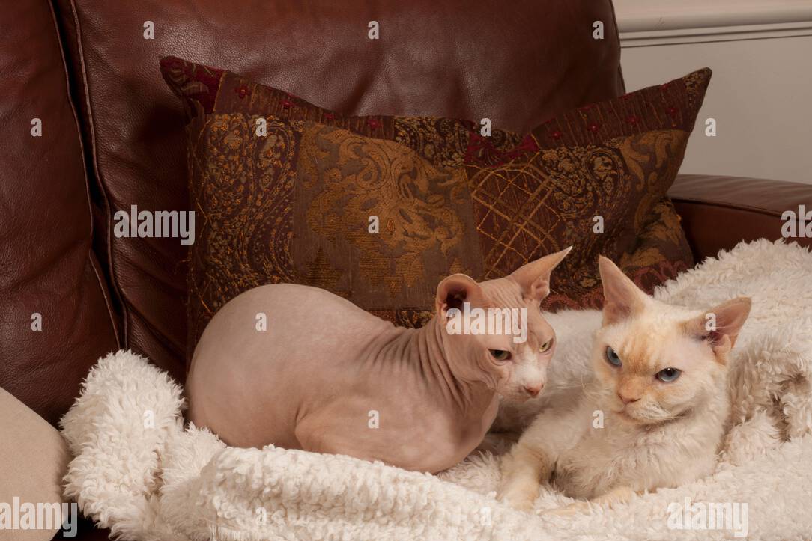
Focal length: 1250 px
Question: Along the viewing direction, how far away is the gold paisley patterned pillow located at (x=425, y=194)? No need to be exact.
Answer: 112 cm

